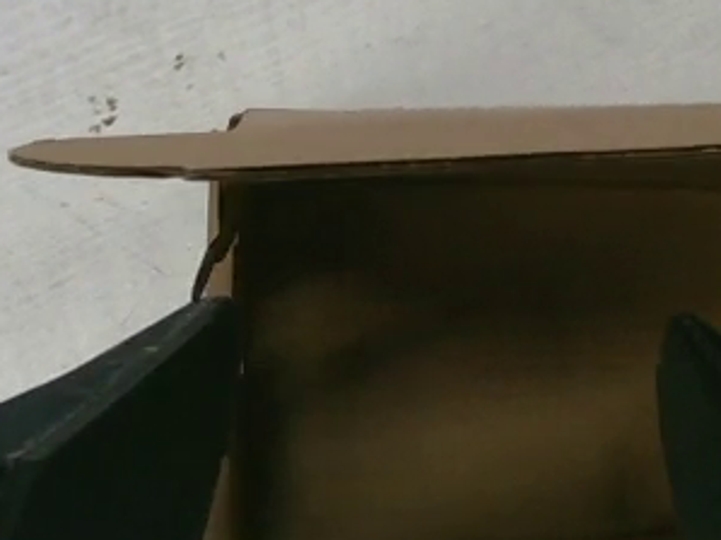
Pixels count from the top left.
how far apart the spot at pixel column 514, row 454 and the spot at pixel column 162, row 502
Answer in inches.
About 4.1 in.
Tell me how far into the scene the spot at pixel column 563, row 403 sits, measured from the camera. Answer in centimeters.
Maybe 21.1 cm.
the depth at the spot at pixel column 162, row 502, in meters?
The camera is 0.124 m from the spot at pixel column 162, row 502.
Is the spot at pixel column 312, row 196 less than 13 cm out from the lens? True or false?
False.
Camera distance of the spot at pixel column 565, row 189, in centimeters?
22.3 cm, roughly.
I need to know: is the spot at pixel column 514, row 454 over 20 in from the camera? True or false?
False.
